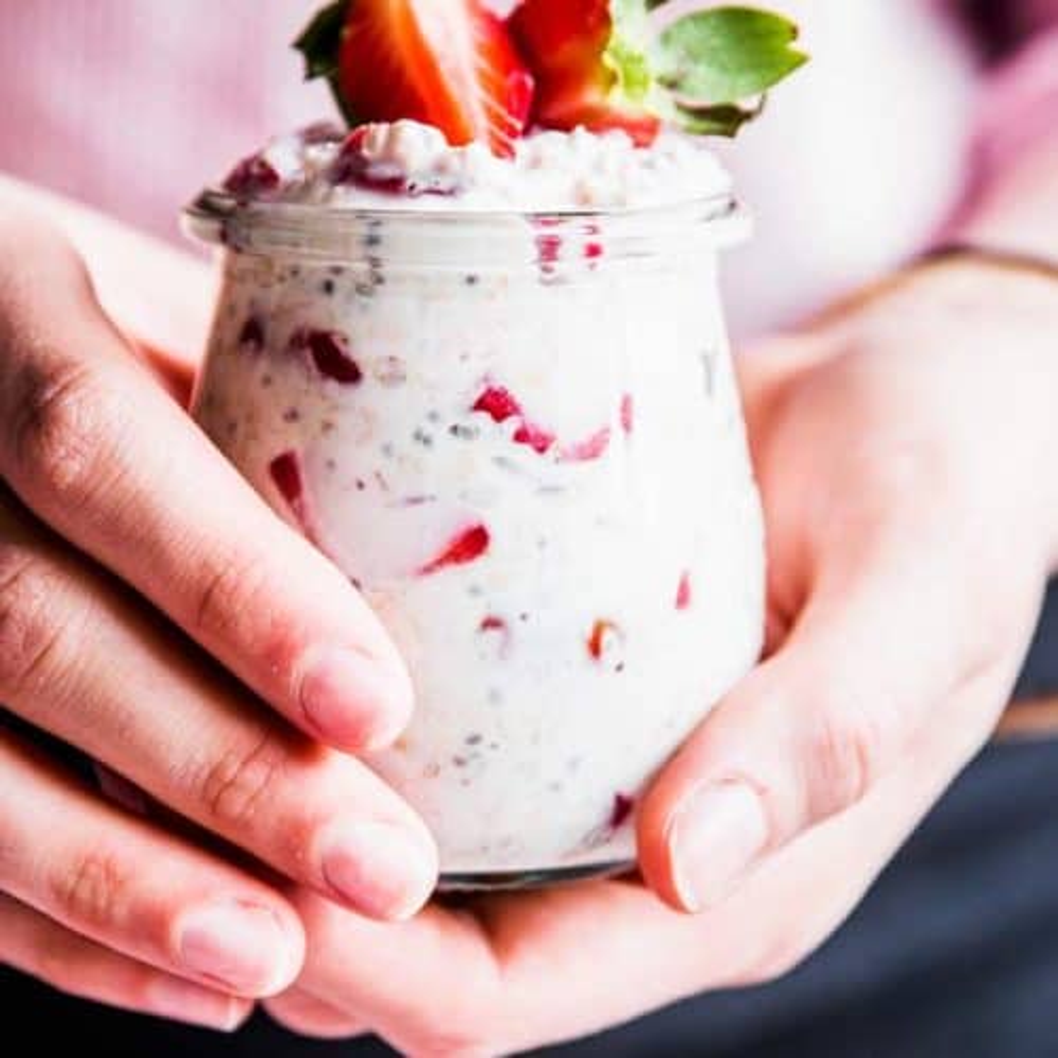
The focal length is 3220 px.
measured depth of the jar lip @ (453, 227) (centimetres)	38
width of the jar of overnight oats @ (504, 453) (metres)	0.06
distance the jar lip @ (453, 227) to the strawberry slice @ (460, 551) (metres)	0.04
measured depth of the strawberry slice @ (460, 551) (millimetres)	393
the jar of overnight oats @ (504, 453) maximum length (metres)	0.10
